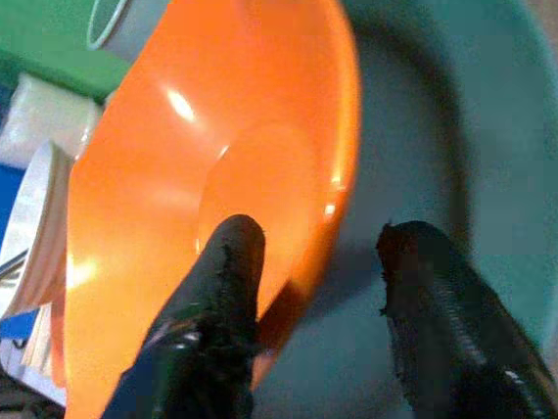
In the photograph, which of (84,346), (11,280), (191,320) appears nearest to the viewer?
(191,320)

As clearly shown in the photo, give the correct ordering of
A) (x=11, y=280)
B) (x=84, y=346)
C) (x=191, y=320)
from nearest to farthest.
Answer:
(x=191, y=320)
(x=84, y=346)
(x=11, y=280)

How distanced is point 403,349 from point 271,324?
0.090 ft

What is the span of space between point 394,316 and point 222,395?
0.04 m

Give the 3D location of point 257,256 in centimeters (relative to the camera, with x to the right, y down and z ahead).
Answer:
(-0.5, 1.0, 8.8)

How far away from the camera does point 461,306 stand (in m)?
0.06

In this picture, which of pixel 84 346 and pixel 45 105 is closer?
pixel 84 346

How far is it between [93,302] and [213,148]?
0.10m

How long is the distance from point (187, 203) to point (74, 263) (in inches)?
2.63

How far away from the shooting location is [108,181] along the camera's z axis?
21.6cm

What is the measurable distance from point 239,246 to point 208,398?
30mm

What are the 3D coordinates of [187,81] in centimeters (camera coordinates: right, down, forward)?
(-4.6, -6.4, 19.7)

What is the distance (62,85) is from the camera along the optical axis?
1.389 ft

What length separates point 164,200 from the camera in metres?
0.21

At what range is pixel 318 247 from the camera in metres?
0.08

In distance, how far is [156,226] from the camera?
0.703 feet

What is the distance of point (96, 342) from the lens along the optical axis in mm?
193

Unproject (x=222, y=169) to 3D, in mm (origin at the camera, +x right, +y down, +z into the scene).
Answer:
(-28, -20, 197)

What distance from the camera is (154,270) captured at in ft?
0.69

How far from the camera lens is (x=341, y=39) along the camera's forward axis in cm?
8.4

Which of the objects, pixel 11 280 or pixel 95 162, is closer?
pixel 95 162

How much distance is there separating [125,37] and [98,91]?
9.67 inches

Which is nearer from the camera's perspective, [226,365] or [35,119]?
[226,365]
